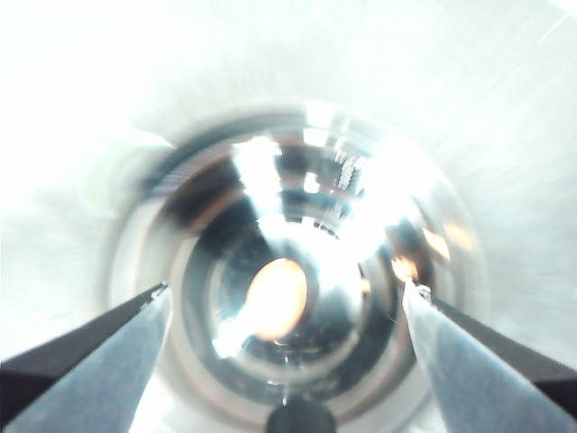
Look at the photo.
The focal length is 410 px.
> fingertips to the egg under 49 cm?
Yes.
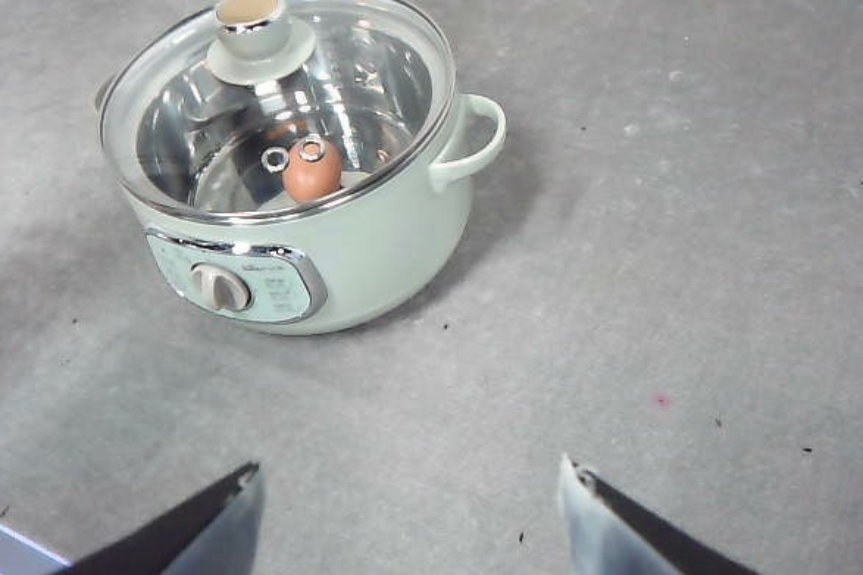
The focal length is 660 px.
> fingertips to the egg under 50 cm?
Yes.
